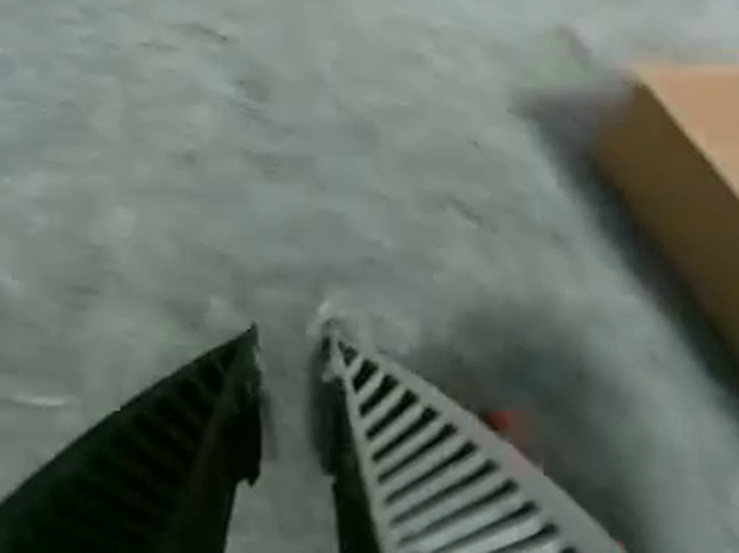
How far back from the lens is the point at [524, 255]? -> 0.309 meters
Find the distance between the point at [43, 521] and the camera. -> 0.090 meters
So how far away from us is the point at [133, 393] in this picture? -> 0.229 meters
Going by depth from the camera, is the point at [359, 98] the nearer one relative to the point at [288, 539]? Yes or no? -> no
Please report the distance between the lens and the point at [76, 314]. -> 0.236 meters
